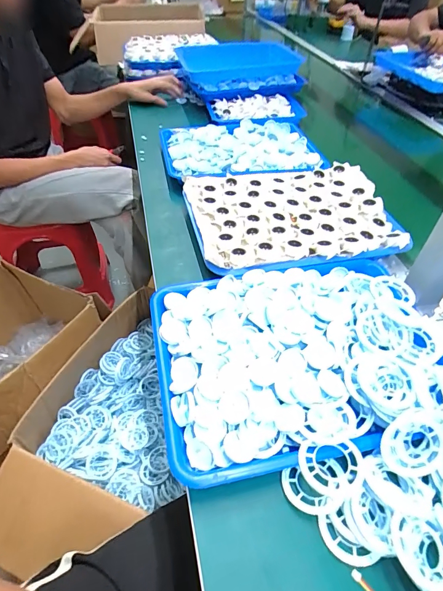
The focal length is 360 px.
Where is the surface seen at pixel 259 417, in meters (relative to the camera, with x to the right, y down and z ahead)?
(0.037, 0.121, 0.354)

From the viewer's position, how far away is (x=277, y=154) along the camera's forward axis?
765 millimetres

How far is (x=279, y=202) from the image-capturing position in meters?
0.612

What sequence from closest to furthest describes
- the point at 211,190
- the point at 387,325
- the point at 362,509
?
the point at 362,509 → the point at 387,325 → the point at 211,190

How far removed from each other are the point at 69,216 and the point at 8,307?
32.8 cm

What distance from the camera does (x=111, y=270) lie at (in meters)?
1.622

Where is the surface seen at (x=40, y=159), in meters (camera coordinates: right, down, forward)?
(-0.486, -0.365, 0.963)

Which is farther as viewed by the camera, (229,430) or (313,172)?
(313,172)

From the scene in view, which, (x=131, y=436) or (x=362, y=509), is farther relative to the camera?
(x=131, y=436)

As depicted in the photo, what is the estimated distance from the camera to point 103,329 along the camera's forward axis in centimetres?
90.6

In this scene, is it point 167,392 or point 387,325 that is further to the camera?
point 387,325

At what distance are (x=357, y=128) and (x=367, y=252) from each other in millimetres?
992

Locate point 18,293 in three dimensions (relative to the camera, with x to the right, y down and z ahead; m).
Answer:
(-0.596, -0.006, 1.051)

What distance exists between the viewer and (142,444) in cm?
75.8

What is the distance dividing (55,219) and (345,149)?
3.563ft

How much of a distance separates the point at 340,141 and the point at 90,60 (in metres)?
1.067

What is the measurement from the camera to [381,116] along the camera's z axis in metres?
1.251

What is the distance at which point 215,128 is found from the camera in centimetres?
82.8

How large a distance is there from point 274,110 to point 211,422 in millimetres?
859

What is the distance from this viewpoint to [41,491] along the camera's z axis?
60.2 cm

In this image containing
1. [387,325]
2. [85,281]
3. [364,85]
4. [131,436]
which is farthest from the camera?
[85,281]

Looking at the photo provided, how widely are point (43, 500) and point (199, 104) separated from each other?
1000 mm

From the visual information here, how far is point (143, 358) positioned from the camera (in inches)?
35.92
